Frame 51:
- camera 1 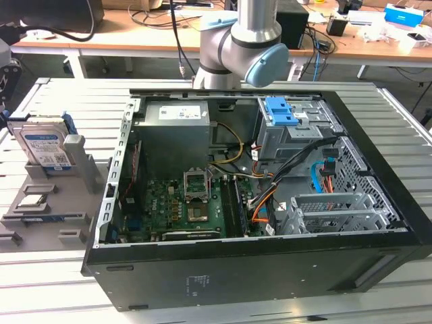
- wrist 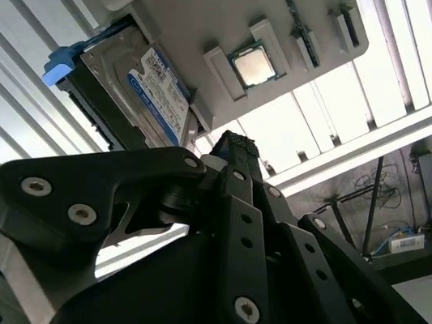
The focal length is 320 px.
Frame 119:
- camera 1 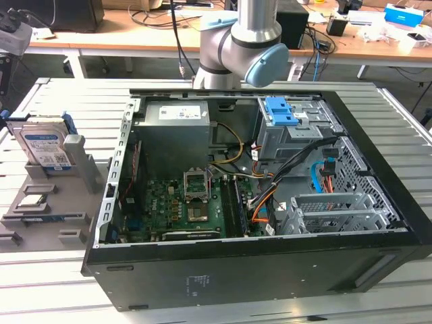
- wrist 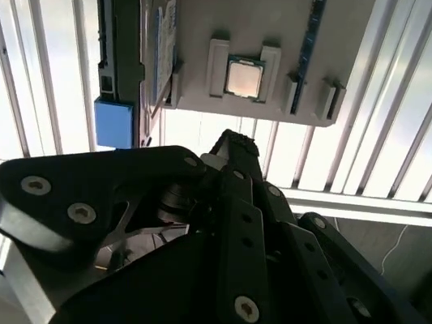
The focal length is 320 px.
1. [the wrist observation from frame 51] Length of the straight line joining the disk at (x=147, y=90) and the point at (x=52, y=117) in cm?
19 centimeters
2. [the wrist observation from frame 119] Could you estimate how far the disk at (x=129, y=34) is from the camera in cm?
16 centimeters
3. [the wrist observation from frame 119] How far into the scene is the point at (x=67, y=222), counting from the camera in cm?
7 centimeters
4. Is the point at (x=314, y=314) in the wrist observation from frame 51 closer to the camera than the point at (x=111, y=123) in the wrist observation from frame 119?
Yes
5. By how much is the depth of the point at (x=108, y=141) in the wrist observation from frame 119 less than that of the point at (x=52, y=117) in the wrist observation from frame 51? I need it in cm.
17 centimeters
